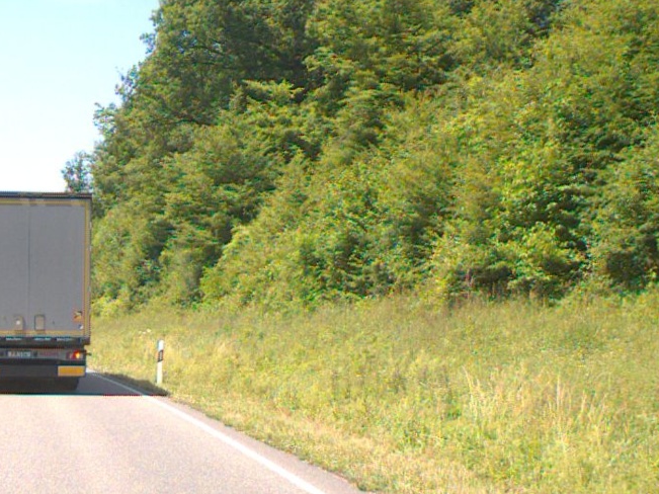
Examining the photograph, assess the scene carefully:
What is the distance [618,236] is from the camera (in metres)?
29.3

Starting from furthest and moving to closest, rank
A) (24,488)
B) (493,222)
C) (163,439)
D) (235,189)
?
(235,189), (493,222), (163,439), (24,488)

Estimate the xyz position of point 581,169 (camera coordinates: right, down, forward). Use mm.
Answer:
(4765, -1403, 32352)

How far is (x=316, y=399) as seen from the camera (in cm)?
2854

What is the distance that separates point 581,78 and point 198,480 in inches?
737

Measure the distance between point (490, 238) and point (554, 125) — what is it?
2.47 metres

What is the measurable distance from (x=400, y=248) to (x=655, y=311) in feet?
57.4

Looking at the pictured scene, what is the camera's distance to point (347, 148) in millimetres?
59514

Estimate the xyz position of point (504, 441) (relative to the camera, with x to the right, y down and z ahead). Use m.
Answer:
(1.87, 2.02, 18.00)

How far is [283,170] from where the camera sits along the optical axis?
224ft

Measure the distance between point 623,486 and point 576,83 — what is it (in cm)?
1839

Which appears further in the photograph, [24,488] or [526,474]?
[526,474]

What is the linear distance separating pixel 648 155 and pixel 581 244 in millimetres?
2799

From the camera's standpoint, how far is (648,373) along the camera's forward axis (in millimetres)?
22240

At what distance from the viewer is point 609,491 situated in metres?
14.6

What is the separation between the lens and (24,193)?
3217 cm

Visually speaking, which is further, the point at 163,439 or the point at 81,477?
the point at 163,439

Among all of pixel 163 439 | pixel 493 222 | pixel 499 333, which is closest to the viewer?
pixel 163 439

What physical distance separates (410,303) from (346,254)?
9158 millimetres

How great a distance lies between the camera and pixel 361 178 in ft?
164

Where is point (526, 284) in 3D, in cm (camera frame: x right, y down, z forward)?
(405, 76, 3475)

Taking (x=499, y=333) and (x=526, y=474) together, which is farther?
(x=499, y=333)

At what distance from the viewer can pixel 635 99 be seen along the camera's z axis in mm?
31915
